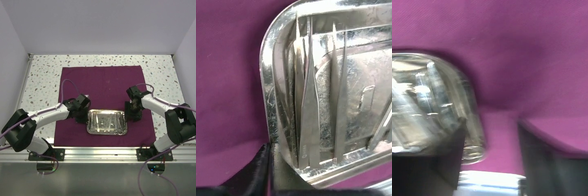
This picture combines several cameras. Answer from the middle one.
### How far ahead, along the approach direction, is the instruments at pixel x=309, y=91 from the gripper fingers?
I'd say 2.9 centimetres.

### My fingers vs the instruments at pixel x=309, y=91: how far apart, left to right?
Close to 2.9 centimetres right.

